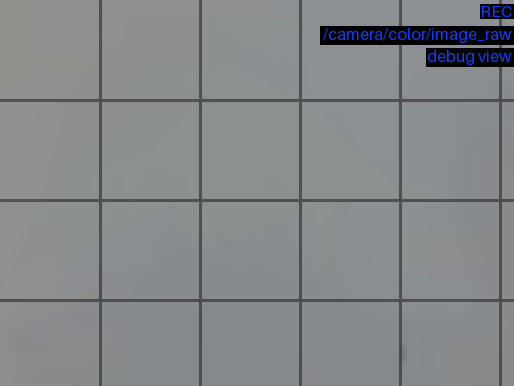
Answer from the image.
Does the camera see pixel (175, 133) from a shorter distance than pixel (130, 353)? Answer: no
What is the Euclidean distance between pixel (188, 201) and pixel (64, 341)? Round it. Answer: Estimated: 10 cm.
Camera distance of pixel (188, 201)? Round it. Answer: 43 cm.
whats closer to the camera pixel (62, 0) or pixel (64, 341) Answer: Pixel (64, 341), by the look of it.
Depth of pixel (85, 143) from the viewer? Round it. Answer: 45 cm.
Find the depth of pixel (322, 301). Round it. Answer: Roughly 40 cm.
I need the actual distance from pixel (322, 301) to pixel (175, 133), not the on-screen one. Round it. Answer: Estimated: 12 cm.
